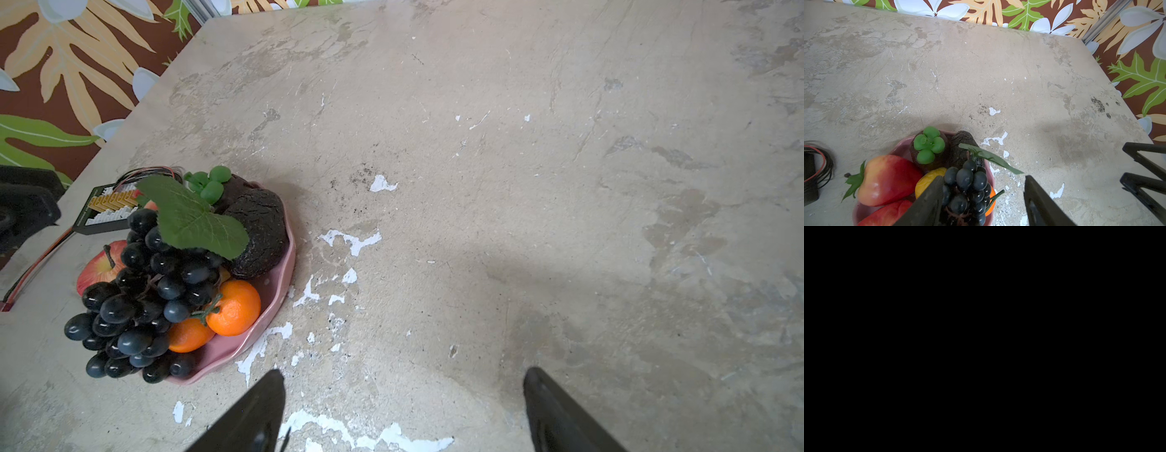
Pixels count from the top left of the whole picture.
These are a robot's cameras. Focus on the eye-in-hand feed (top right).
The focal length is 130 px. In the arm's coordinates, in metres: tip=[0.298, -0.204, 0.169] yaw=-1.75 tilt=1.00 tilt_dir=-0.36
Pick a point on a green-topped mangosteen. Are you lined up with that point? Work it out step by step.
Green-topped mangosteen: pixel (928, 144)
Going straight down, the gripper lands at: (961, 185)
Error right in the picture ~ -0.057 m
Error up in the picture ~ 0.048 m
Picture right, in the arm's axes = (cos(yaw), sin(yaw)) = (cos(-1.75), sin(-1.75)) = (-0.178, -0.984)
Picture up, in the arm's axes = (-sin(yaw), cos(yaw)) = (0.984, -0.178)
Move = error right * picture right + error up * picture up = -0.057 * (-0.178, -0.984) + 0.048 * (0.984, -0.178) = (0.057, 0.048) m
Target = tip + move = (0.298, -0.204) + (0.057, 0.048) = (0.355, -0.156) m
Distance to move = sqrt(0.057**2 + 0.048**2) = 0.075 m
Lined up (within 0.02 m)? 0.075 >= 0.02, so no
